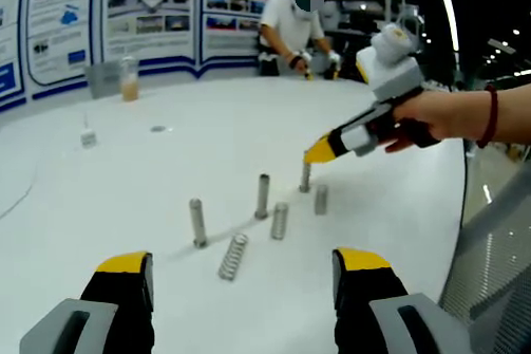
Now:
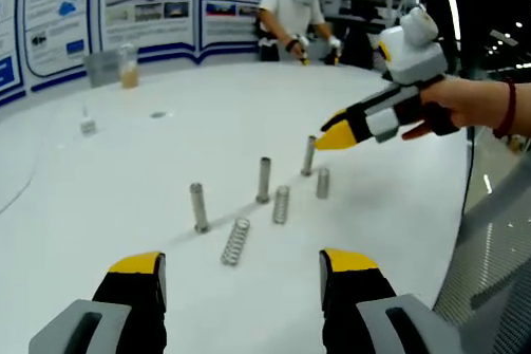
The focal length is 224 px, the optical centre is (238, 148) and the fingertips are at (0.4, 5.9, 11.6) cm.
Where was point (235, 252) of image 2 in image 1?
[232, 266]
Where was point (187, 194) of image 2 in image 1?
[186, 210]
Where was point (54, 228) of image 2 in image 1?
[52, 238]
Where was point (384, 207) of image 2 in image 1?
[382, 221]
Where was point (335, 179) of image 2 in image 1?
[333, 195]
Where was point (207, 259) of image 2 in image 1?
[204, 273]
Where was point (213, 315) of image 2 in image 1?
[211, 327]
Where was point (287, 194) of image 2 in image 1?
[286, 211]
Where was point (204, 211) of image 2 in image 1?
[203, 227]
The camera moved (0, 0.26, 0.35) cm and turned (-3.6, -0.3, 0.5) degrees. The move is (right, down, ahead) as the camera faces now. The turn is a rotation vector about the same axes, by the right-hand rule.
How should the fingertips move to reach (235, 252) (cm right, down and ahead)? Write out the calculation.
Same point in image 1: (232, 266)
Lens distortion: too large to triangulate
Estimated depth ≈ 19.7 cm
Right of the camera ≈ -0.3 cm
Down from the camera ≈ 9.9 cm
Offset = (right, down, depth) - fingertips = (-0.3, 9.9, 19.7) - (0.4, 5.9, 11.6) = (-0.7, 4.0, 8.1) cm
Between the fingers? no
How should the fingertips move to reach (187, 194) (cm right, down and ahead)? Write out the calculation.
Same point in image 1: (186, 210)
Lens distortion: small
With the camera's turn undone = (186, 210) rotated by (3.6, 0.3, -0.5) degrees = (188, 195)
Shift in x = 188 - 187 = 1 px, too small to triangulate
Estimated depth ≈ 27.3 cm
Right of the camera ≈ -6.5 cm
Down from the camera ≈ 5.9 cm
Offset = (right, down, depth) - fingertips = (-6.5, 5.9, 27.3) - (0.4, 5.9, 11.6) = (-6.9, 0.0, 15.7) cm
Between the fingers? no
